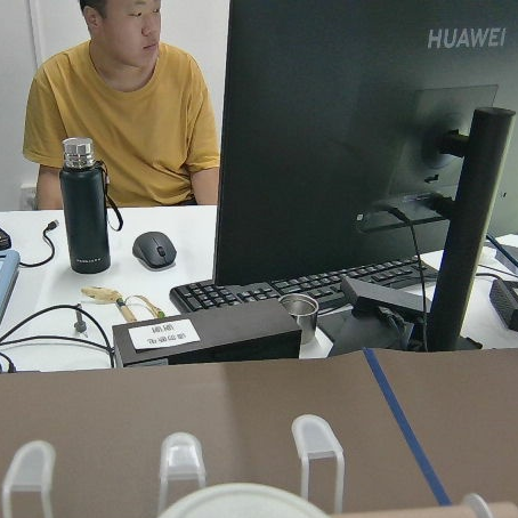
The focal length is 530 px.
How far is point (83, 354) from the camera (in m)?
0.728
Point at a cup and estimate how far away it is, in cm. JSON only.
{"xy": [301, 307], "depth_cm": 75.3}
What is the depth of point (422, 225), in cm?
66.9
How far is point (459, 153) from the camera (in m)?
0.581
